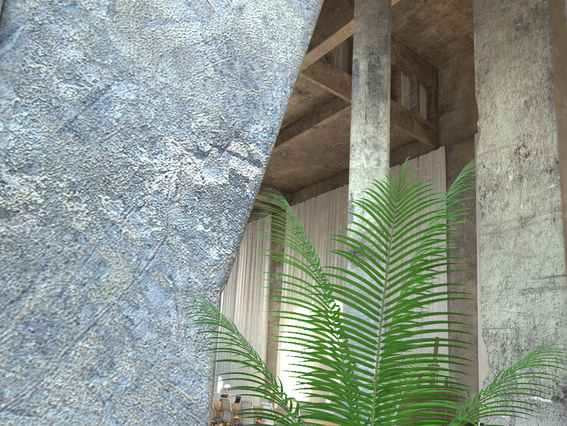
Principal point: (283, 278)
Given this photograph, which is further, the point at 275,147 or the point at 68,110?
the point at 275,147

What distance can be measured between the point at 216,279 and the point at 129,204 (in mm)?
305

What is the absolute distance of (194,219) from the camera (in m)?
1.34

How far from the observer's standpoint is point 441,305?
13.8m

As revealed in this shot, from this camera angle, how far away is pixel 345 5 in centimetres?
586

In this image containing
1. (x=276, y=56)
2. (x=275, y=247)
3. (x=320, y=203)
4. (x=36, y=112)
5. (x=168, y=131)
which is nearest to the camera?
(x=36, y=112)

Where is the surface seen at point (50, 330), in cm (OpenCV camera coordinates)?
(-52, 12, 108)

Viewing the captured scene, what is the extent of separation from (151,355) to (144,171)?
474 millimetres

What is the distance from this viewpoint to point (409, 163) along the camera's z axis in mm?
15584

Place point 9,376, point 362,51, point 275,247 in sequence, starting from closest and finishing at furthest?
point 9,376, point 362,51, point 275,247

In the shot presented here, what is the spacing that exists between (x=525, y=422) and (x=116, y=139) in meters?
3.25

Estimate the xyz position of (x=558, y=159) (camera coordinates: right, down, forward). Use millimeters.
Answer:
(1960, -850, 3469)

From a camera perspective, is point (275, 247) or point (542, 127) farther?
point (275, 247)

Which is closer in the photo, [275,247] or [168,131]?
[168,131]

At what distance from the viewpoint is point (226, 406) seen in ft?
40.2

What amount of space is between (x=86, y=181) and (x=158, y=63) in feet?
1.35

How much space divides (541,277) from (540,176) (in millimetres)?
745

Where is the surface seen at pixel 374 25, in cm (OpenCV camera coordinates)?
(80, -224, 430)

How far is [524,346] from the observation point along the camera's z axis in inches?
135

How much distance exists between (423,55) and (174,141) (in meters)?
15.8

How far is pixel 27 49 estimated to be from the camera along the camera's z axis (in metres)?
1.13

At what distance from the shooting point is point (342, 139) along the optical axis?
15951mm

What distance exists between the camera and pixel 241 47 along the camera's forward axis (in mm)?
1523
